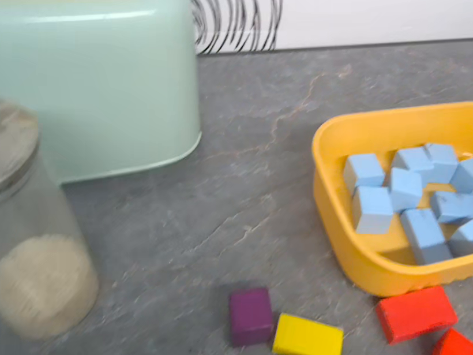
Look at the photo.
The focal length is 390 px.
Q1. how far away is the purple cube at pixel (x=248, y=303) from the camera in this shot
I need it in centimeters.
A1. Approx. 28 centimeters

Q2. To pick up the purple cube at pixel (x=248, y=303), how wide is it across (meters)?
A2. Approx. 0.03 meters

